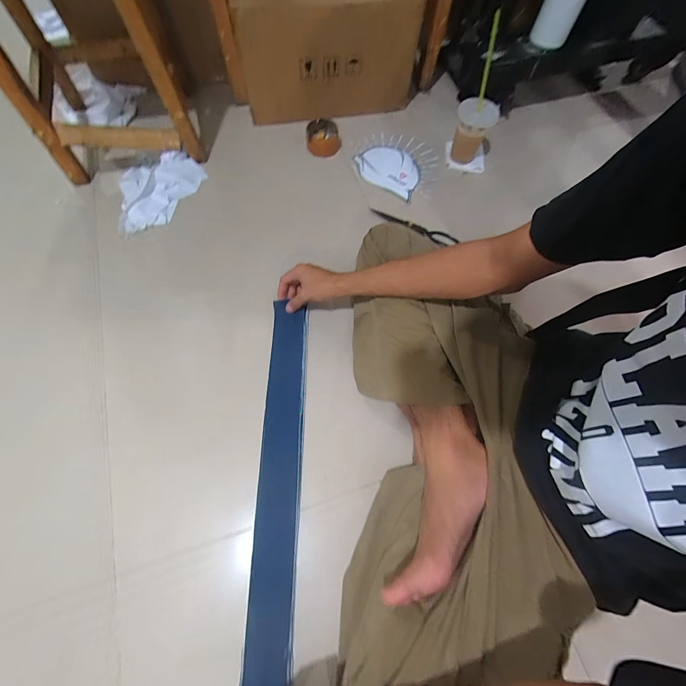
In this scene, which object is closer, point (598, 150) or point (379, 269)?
point (379, 269)

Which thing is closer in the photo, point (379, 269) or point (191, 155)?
point (379, 269)

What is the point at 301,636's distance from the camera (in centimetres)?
46.3

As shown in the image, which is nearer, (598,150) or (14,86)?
(14,86)

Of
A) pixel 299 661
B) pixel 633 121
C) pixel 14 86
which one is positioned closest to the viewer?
pixel 299 661

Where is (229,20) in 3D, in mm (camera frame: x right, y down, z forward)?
(-243, -689, 709)

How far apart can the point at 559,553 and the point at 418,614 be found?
0.18 meters

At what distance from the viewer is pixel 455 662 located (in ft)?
1.19

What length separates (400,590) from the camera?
1.230 ft

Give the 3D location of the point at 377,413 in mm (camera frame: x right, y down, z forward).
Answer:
(61, 123, 582)

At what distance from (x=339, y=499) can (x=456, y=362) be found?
0.945 feet

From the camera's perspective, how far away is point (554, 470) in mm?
373

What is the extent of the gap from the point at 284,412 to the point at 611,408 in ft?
1.69

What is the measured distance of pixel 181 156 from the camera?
31.25 inches

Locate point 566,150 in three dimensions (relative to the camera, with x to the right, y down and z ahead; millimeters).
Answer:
(679, -587, 1011)

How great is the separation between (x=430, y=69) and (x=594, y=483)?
1124 mm

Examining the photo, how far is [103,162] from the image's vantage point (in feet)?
2.70

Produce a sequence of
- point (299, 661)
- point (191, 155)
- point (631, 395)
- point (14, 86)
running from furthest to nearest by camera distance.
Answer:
point (191, 155) → point (14, 86) → point (299, 661) → point (631, 395)

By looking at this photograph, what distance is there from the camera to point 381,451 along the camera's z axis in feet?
1.85

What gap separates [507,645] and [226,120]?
3.641ft

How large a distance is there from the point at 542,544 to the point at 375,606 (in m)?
0.22

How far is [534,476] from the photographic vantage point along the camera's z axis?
43.7cm

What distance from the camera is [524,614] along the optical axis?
0.38 metres
